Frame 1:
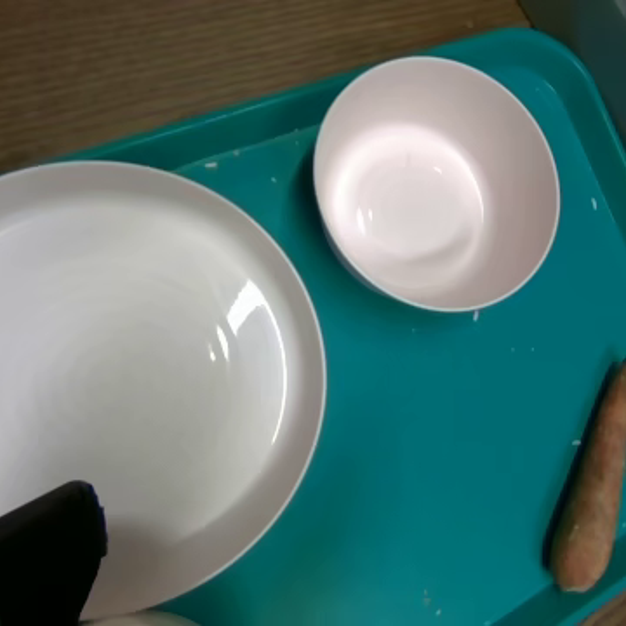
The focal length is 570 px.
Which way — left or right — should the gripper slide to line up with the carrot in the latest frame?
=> right
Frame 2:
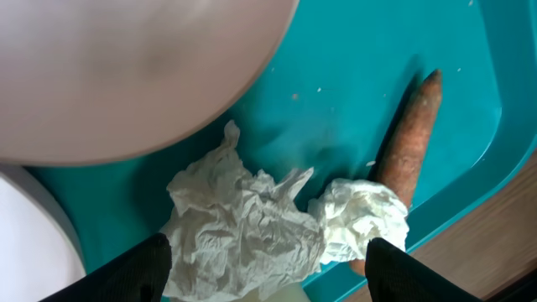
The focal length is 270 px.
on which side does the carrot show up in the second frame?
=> right
